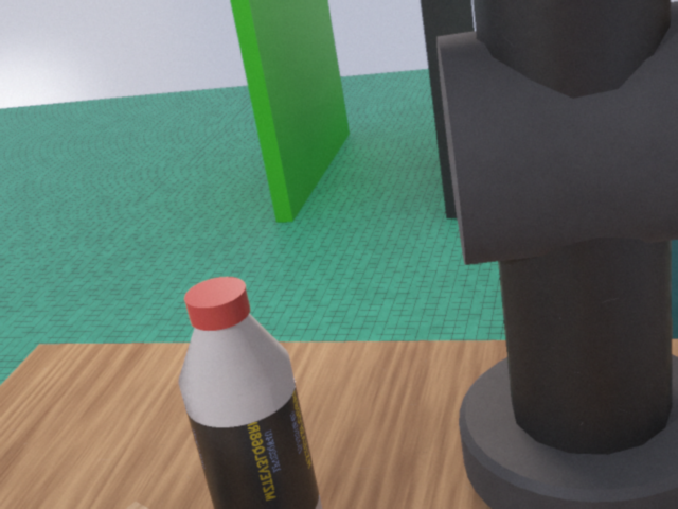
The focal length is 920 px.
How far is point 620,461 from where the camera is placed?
460 mm

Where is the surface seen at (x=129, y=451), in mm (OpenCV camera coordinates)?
(-135, 126, 595)

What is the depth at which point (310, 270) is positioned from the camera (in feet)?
9.44

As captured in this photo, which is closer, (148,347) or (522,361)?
(522,361)

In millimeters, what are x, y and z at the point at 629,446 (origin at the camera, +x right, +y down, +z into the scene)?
(147, 97, 467)

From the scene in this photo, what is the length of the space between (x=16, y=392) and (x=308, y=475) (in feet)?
0.97

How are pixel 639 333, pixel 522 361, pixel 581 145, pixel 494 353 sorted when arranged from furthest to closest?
pixel 494 353, pixel 522 361, pixel 639 333, pixel 581 145

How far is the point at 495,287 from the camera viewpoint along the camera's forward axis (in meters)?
2.60

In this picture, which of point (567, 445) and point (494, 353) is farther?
point (494, 353)

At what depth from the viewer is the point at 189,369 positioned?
454mm

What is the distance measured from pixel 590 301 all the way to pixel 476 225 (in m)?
0.07

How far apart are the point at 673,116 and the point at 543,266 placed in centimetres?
9.1

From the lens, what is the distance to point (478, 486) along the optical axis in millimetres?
496

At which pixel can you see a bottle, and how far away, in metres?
(244, 405), 0.445 metres

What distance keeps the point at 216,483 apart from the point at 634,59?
0.934ft

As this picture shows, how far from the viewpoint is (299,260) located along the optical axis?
9.706 feet

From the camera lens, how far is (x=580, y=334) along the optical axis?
17.27 inches

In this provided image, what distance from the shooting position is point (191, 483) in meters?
0.56
